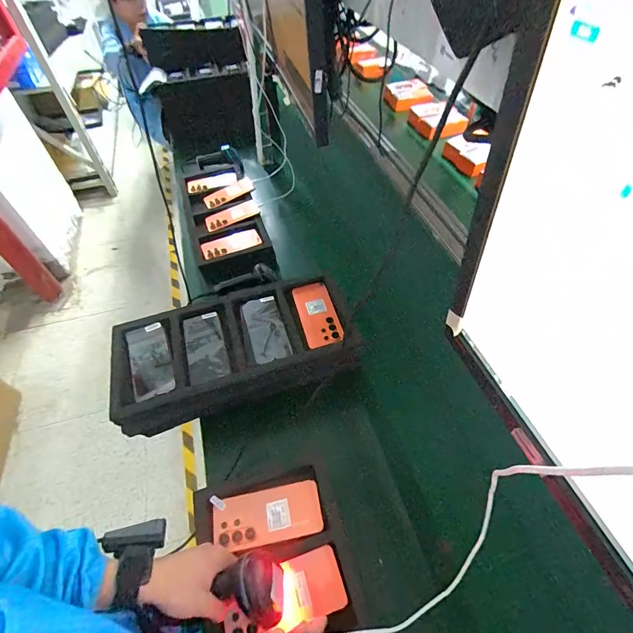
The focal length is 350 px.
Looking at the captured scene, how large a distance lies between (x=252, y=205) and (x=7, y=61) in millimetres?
1388

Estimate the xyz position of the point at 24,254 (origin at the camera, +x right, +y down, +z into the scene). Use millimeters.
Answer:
(-1418, -300, 1707)

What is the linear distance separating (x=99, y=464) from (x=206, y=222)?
3.366 ft

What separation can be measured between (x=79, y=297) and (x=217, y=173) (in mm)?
1220

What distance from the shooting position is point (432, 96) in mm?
1728

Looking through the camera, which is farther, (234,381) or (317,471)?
(234,381)

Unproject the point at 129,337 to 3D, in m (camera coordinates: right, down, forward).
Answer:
(-0.389, 0.044, 0.732)

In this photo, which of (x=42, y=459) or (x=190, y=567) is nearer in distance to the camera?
(x=190, y=567)

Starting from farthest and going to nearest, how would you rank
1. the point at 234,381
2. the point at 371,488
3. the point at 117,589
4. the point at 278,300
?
the point at 278,300 → the point at 234,381 → the point at 371,488 → the point at 117,589

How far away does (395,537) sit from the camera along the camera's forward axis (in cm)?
51.6

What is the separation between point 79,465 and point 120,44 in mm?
1912

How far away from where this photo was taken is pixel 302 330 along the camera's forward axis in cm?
73.7

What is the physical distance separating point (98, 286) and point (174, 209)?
0.714m

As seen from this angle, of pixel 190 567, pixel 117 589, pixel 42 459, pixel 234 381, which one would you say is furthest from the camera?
pixel 42 459

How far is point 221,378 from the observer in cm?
67.9

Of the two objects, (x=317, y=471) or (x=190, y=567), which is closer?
(x=190, y=567)

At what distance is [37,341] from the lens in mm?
1712

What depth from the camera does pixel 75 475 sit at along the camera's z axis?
131.8 cm

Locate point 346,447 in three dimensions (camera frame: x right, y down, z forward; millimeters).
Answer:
(53, 231, 619)

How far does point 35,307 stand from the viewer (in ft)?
5.990

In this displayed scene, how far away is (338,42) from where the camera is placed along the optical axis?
1.907ft

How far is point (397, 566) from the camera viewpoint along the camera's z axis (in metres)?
0.489

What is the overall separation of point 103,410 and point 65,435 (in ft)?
0.521
